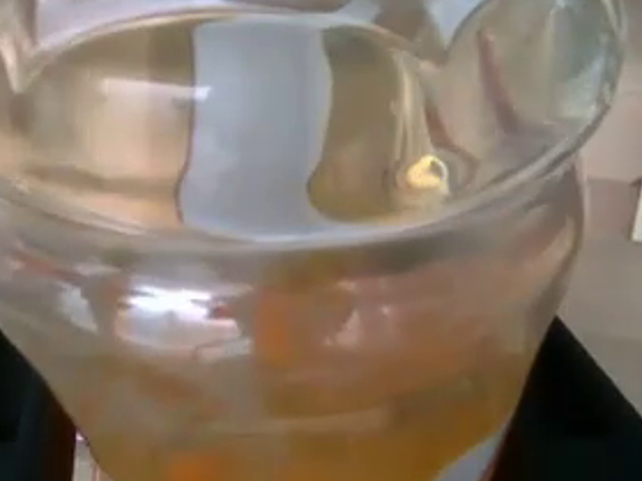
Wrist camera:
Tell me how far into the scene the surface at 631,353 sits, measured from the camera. About 404 mm.
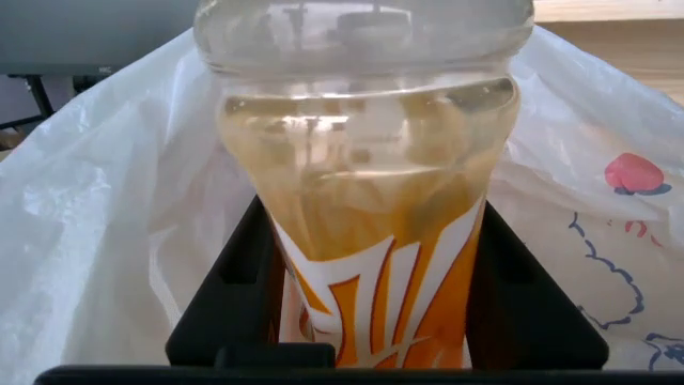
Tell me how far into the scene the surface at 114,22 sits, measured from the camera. About 471 mm.
